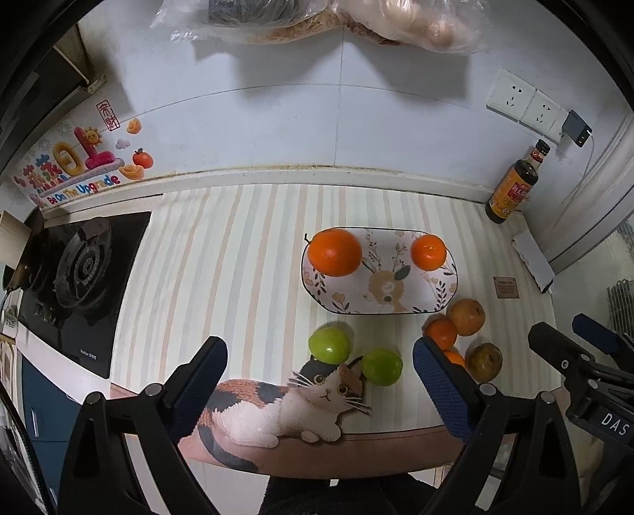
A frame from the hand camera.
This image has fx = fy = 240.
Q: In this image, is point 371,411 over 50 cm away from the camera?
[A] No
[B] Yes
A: A
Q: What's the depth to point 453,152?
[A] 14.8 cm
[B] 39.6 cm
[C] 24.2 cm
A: B
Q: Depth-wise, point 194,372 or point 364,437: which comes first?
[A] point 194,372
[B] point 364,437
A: A
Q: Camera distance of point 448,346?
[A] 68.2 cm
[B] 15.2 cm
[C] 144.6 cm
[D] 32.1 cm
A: D
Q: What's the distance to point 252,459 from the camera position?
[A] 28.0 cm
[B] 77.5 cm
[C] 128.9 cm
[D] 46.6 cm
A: A
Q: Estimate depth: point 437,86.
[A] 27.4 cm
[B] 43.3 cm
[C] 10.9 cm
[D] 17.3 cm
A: A
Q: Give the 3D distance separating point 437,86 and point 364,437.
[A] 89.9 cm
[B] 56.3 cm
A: B
